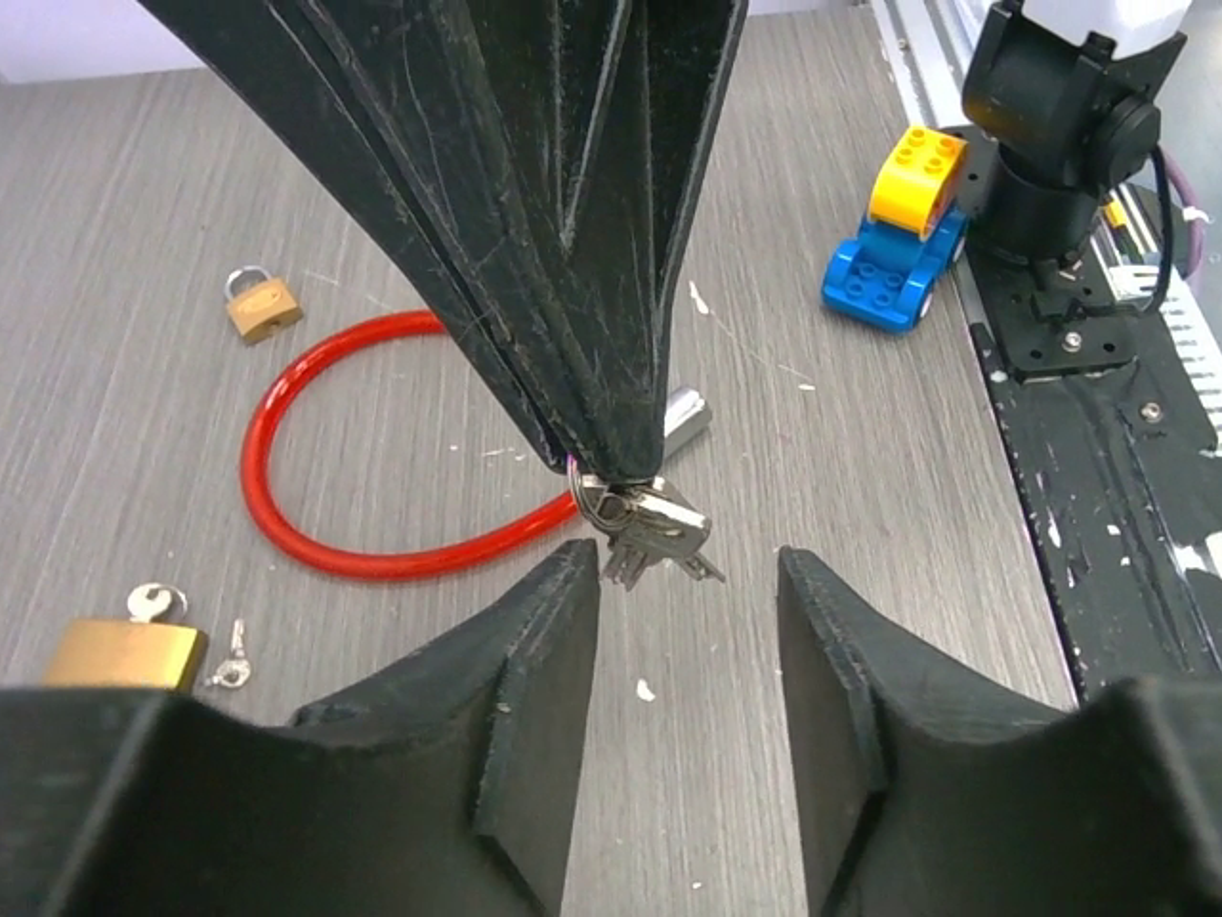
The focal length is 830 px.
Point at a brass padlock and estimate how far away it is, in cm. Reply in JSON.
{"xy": [128, 652], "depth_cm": 38.1}
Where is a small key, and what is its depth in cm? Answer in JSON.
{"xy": [233, 660], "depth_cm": 39.3}
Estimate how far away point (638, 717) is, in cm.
37.0
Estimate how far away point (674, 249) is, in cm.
12.3
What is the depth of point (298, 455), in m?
0.451
